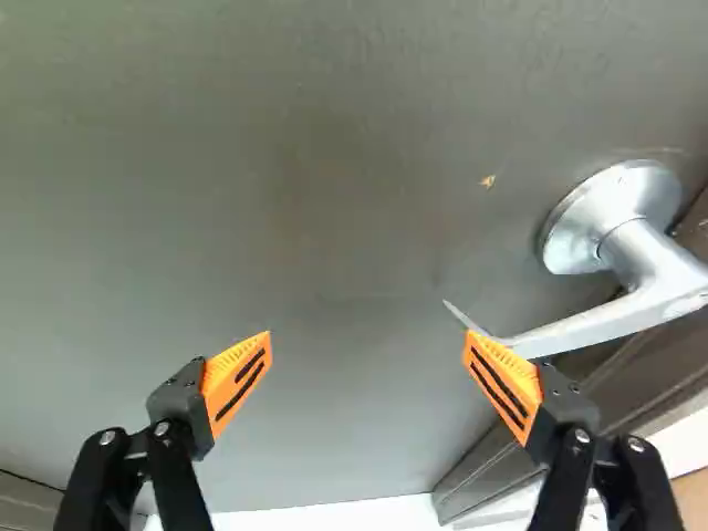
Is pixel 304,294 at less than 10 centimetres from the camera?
No.
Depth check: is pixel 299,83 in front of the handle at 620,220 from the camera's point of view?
Yes.
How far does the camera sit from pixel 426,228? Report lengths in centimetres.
Approx. 17.2 centimetres.
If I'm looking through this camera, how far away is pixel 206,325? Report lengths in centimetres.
Approx. 21.7 centimetres.
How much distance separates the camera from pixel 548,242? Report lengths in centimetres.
Approx. 17.7 centimetres.
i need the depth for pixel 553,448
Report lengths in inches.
Approx. 3.9 inches.
